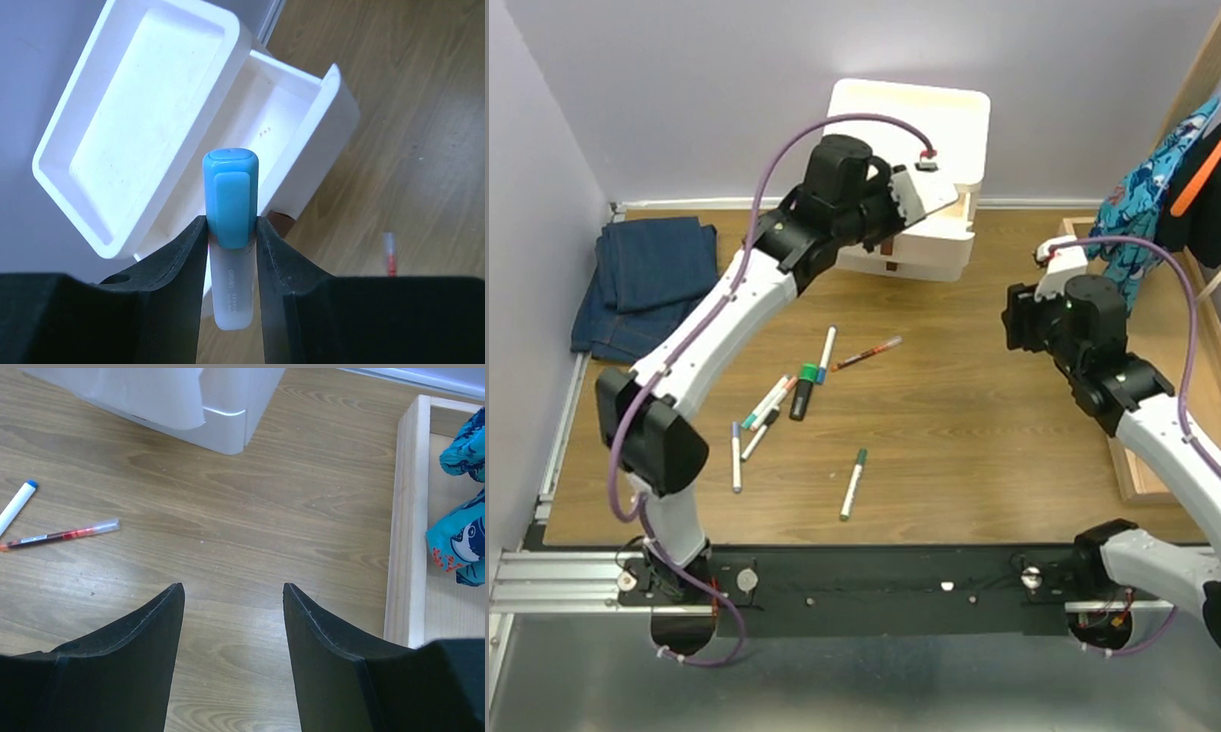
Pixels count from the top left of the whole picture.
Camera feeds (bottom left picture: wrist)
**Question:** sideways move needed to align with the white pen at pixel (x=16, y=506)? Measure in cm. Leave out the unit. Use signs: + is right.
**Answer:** -27.4

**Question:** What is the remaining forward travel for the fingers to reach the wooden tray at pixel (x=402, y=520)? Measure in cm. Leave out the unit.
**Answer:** 17.8

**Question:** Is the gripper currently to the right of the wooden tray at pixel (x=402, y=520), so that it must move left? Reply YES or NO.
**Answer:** NO

